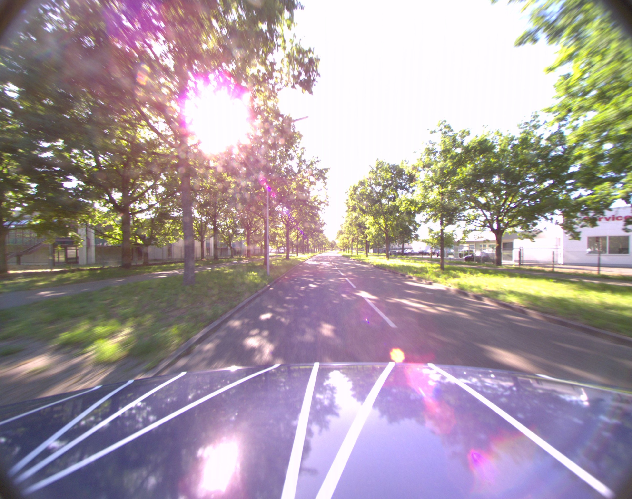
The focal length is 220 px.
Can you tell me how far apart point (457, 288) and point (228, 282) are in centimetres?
962

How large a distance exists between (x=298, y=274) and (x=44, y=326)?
11.7 m

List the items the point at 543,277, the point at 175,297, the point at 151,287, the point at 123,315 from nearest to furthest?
the point at 123,315, the point at 175,297, the point at 151,287, the point at 543,277

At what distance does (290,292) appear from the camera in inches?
346

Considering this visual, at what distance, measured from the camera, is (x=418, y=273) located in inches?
517

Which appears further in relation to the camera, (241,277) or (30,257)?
(30,257)

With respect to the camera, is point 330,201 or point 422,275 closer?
point 422,275

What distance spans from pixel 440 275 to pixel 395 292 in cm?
555

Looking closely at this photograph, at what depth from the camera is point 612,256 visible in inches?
957

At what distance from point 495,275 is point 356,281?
7261mm

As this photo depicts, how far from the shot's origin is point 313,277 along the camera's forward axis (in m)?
13.3

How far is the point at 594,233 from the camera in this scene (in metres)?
25.1

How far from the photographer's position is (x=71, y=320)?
190 inches

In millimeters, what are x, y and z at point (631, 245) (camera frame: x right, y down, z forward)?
(33279, -629, 23469)

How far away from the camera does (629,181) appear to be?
9282 mm

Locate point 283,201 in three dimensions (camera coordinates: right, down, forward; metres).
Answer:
(-2.83, -4.24, 18.58)

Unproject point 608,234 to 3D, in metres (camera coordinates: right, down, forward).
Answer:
(32.14, -1.97, 24.45)

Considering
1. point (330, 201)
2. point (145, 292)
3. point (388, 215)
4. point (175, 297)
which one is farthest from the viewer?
point (330, 201)

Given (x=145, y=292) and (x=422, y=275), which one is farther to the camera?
(x=422, y=275)

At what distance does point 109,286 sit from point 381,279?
12341 mm

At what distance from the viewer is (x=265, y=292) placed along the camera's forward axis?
866cm

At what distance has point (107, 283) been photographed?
10223 millimetres

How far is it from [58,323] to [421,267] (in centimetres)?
1875
